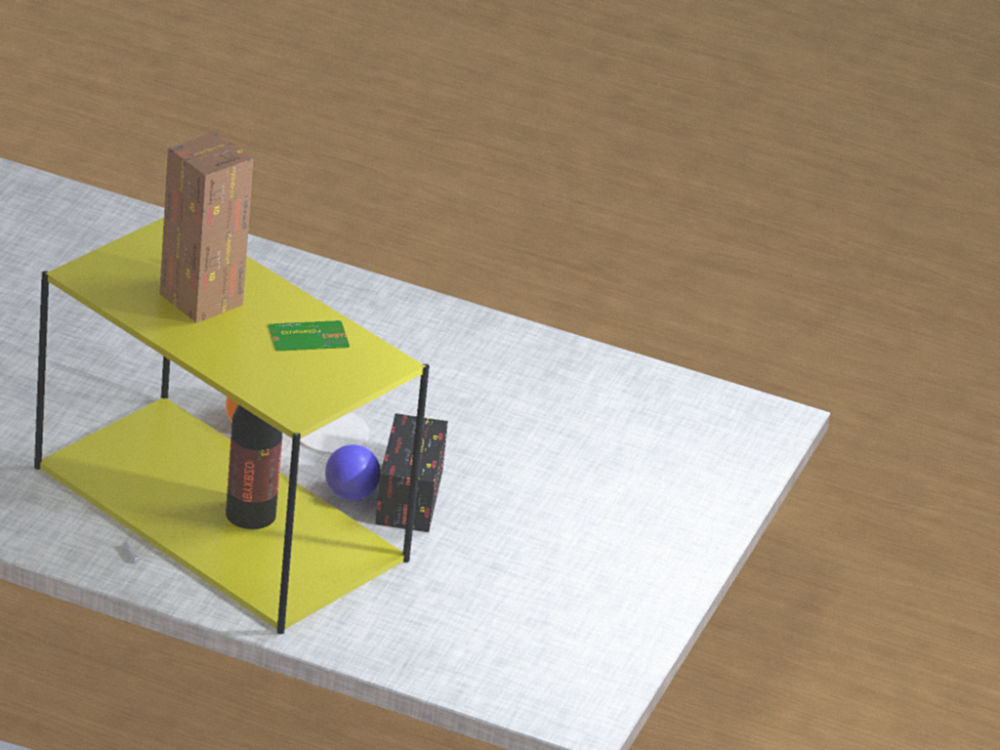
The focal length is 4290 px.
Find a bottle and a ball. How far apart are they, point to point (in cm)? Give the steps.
Bottle: pixel (253, 471), depth ≈ 497.9 cm
Ball: pixel (353, 472), depth ≈ 506.6 cm
Difference across the image ≈ 11.3 cm
Depth difference = 506.6 − 497.9 = 8.7 cm
Total distance = √(difference across the image² + depth difference²) = √(11.3² + 8.7²) = 14.3 cm
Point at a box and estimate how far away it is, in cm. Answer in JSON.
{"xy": [401, 473], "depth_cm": 503.6}
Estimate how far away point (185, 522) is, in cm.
502.7
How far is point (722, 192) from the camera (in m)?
7.194
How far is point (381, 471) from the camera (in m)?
5.035
